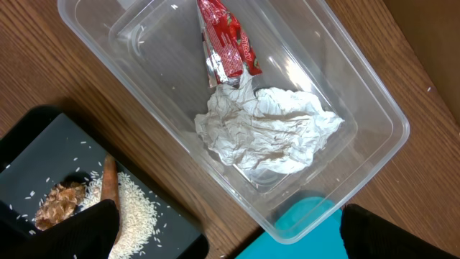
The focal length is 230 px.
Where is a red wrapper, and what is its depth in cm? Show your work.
Pixel: (228, 51)
Edge pixels: (203, 45), (247, 37)
Apparent span = √((247 − 203)² + (45 − 37)²) = 45 px
Actual span ≈ 5.3 cm
Depth = focal length × actual span / apparent span = 230 × 5.3 / 45 = 27.1 cm
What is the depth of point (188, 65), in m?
0.302
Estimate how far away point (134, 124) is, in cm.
30.7
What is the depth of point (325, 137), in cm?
32.7
